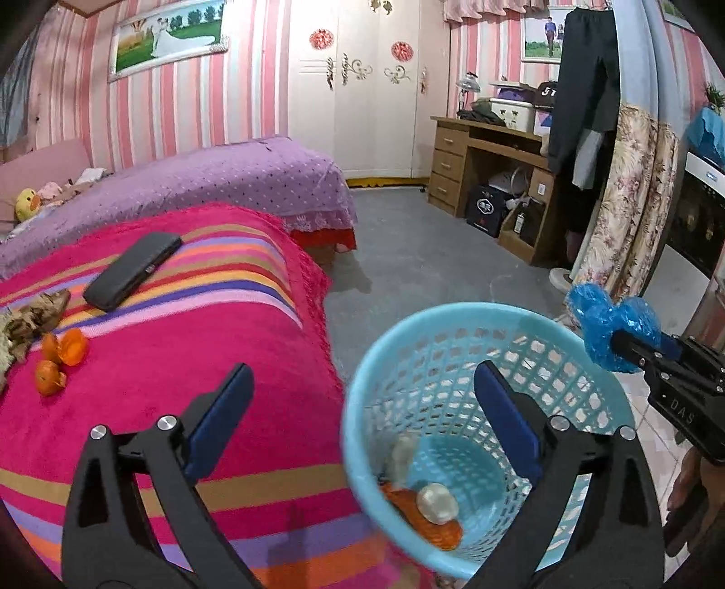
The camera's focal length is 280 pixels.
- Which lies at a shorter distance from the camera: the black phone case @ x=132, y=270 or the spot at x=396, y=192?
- The black phone case @ x=132, y=270.
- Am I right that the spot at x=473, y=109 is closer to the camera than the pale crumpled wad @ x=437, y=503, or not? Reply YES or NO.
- NO.
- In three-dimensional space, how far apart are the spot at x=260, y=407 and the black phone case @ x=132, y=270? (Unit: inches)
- Roughly 9.7 inches.
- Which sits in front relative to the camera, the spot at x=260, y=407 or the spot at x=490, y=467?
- The spot at x=260, y=407.
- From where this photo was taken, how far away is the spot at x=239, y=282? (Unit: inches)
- Roughly 10.5 inches.
